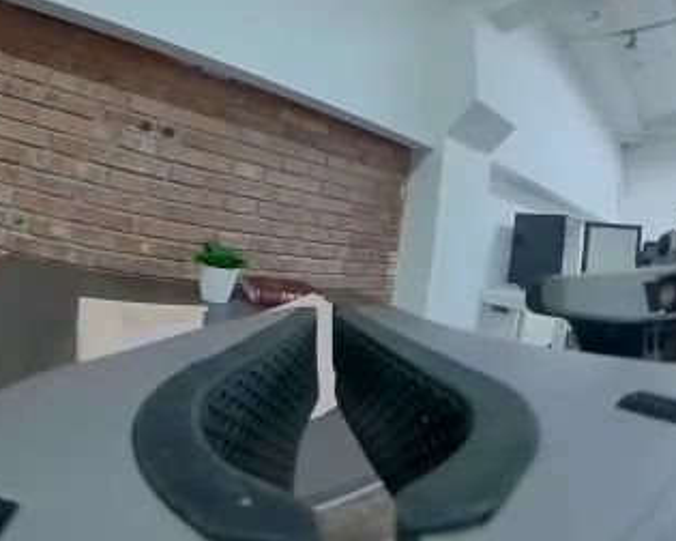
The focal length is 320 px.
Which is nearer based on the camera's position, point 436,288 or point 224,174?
point 224,174

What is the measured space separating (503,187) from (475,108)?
37.17 inches

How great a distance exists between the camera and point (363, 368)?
105 mm

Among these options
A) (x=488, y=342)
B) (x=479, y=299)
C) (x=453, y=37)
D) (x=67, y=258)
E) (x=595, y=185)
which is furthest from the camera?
(x=595, y=185)

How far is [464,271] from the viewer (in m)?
1.55

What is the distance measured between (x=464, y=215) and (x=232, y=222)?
105.3 centimetres

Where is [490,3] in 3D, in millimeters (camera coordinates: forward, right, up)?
(1150, 800, 1265)

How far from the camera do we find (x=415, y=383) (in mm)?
85

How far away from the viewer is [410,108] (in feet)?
4.08

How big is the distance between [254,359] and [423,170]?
4.861 ft

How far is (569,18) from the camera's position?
2.05m

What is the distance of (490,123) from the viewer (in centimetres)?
133.9

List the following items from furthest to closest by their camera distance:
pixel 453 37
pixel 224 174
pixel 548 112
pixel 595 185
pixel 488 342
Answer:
pixel 595 185 > pixel 548 112 > pixel 453 37 > pixel 224 174 > pixel 488 342

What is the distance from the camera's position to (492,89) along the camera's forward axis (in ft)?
4.05

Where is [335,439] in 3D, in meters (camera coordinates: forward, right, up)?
(0.452, -0.002, -0.232)

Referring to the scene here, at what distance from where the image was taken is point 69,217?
759 mm

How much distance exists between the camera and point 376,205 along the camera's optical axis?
4.650ft

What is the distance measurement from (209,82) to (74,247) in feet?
2.17

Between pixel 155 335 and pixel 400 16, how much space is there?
148.1 cm

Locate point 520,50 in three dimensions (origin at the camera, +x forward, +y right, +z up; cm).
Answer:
(184.4, 141.6, 153.8)

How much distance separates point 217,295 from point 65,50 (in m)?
0.84

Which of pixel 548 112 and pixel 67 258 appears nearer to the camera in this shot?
pixel 67 258

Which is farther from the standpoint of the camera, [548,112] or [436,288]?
[548,112]
